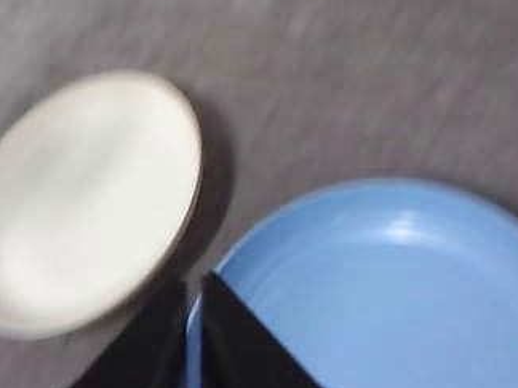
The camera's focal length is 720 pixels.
gripper to the blue plate at <418, 299> move?? left right up down fwd back
Roughly is fine.
Roughly 11 cm right, 14 cm down and 20 cm forward.
Is the white plate at <75, 206> positioned less than 80 cm from the arm's fingertips? Write 1 for yes and 0 for no.
1
